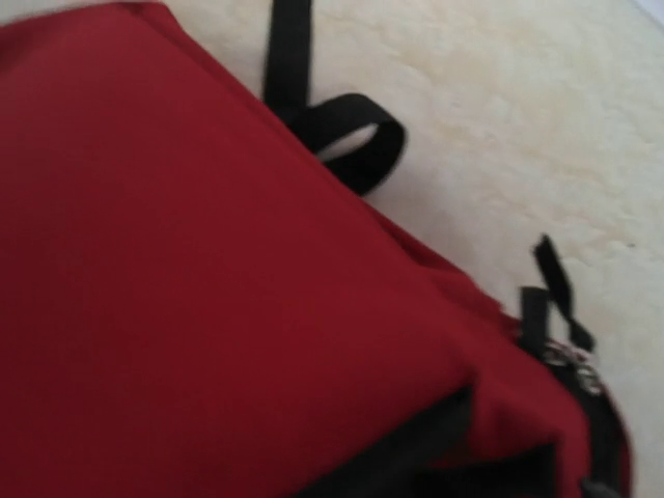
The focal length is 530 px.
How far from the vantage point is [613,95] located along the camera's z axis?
0.349 m

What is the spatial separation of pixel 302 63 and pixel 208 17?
57 millimetres

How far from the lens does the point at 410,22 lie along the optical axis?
0.306 m

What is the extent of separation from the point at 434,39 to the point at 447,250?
0.134 metres

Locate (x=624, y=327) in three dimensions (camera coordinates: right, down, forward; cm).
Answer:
(18.1, 4.7, 29.6)

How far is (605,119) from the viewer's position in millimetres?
339

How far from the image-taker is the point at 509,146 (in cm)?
30.3

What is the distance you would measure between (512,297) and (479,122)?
0.340ft

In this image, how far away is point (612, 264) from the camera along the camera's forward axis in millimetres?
305

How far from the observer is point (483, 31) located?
12.76 inches

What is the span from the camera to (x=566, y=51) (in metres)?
0.346

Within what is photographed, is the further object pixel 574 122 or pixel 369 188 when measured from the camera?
pixel 574 122

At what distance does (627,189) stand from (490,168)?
4.48 inches

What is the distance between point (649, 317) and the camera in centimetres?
30.4

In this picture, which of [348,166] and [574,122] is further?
[574,122]

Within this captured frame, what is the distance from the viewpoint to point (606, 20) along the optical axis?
0.375 metres

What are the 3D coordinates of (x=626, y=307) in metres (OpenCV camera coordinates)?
(0.185, 0.036, 0.300)

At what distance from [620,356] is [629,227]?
0.086m

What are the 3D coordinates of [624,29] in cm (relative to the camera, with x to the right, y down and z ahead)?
(24.2, -17.9, 37.9)

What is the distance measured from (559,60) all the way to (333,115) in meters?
0.205
